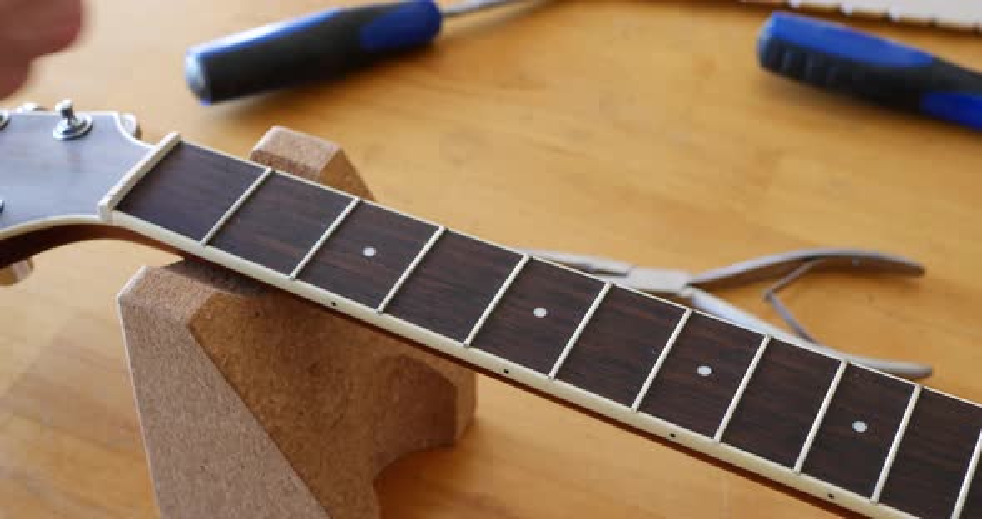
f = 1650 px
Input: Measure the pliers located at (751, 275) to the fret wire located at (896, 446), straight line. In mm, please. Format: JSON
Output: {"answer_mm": 151}
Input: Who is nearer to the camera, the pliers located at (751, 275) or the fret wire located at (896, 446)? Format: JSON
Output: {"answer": "fret wire"}
